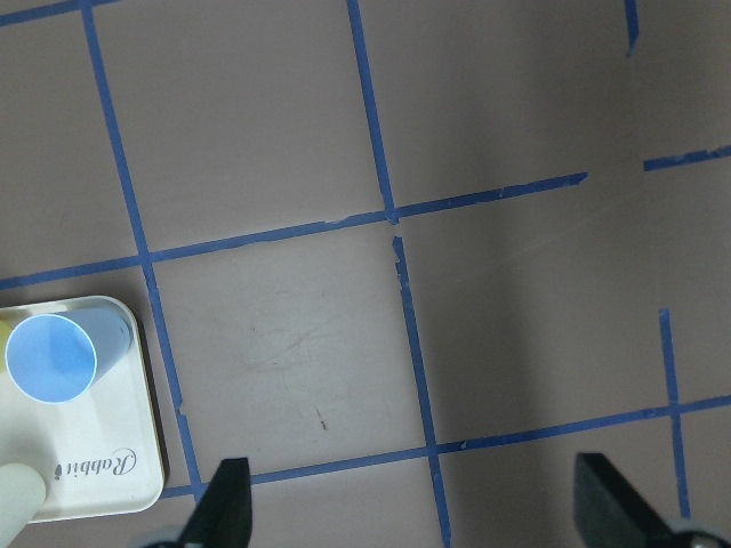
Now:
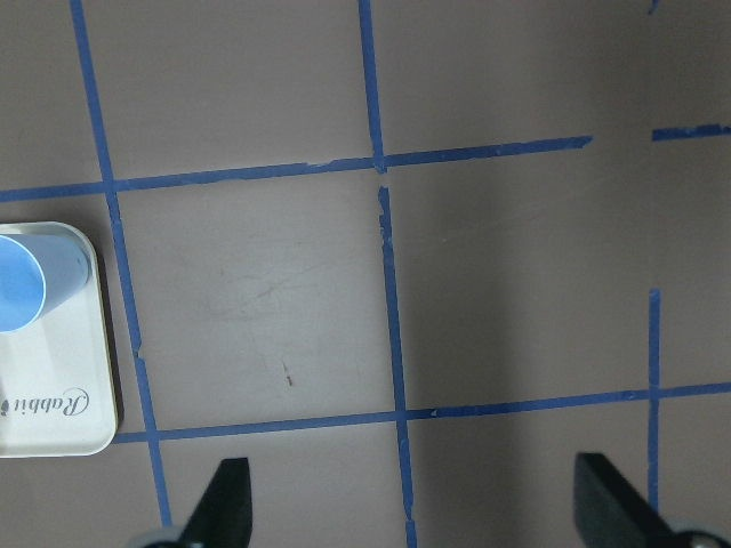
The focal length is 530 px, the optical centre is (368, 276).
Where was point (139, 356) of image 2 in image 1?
[181, 413]
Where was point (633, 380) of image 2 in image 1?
[652, 398]
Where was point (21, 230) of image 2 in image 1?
[67, 306]
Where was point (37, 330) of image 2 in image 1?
[85, 397]
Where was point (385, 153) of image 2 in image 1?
[396, 205]
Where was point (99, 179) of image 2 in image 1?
[136, 253]
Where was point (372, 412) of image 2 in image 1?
[404, 449]
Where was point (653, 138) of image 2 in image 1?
[645, 169]
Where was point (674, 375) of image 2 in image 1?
[692, 389]
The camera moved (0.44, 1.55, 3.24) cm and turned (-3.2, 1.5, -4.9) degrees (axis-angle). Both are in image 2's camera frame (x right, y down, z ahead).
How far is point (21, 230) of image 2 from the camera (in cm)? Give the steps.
Match in image 1: (67, 306)
Lens distortion: small
Corrected for the turn = (67, 306) rotated by (3.2, -1.5, 4.9) degrees = (48, 250)
Parallax in x = 48 - 21 = 27 px
Pixels from centre = 48 - 368 = -320 px
Depth = (focal length * move right - pixels from centre * move ahead) / parallax = (530 * 0.44 - (-320) * 3.24) / 27 = (233.2 - (-1036.8)) / 27 = 1270 / 27 = 47.0 cm
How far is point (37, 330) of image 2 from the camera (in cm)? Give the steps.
Match in image 1: (85, 397)
Lens distortion: small
Corrected for the turn = (85, 397) rotated by (3.2, -1.5, 4.9) degrees = (62, 343)
Parallax in x = 62 - 37 = 25 px
Pixels from centre = 62 - 368 = -306 px
Depth = (focal length * move right - pixels from centre * move ahead) / parallax = (530 * 0.44 - (-306) * 3.24) / 25 = (233.2 - (-991.44)) / 25 = 1224.64 / 25 = 49.0 cm
